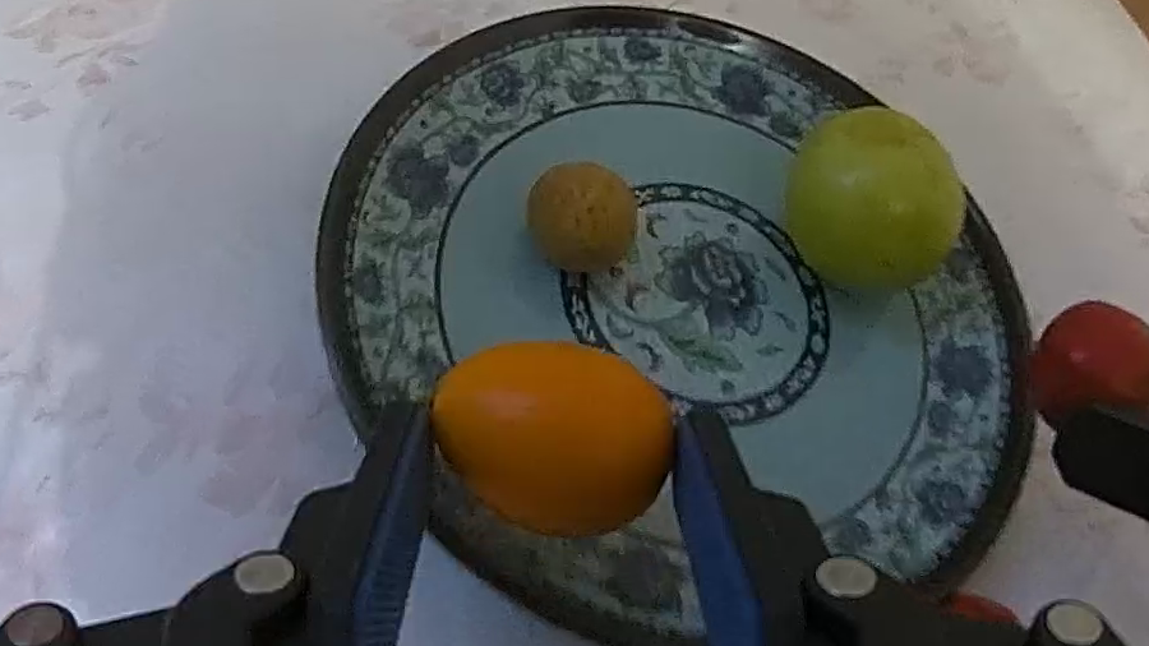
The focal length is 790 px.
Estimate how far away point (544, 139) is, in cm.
20.1
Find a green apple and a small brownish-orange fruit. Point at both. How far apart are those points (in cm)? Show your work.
Green apple: at (873, 197), depth: about 16.4 cm
Small brownish-orange fruit: at (580, 216), depth: about 16.6 cm
Gap across the image: about 6.6 cm
Depth gap = 16.6 - 16.4 = 0.2 cm
Straight-line distance = sqrt(gap across the image^2 + depth gap^2) = sqrt(6.6^2 + 0.2^2) = 6.6 cm
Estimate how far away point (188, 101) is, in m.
0.196
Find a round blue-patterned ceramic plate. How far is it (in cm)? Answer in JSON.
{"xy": [912, 465], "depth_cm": 16.0}
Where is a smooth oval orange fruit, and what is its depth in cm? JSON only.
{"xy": [552, 435], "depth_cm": 10.9}
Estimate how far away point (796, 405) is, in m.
0.168
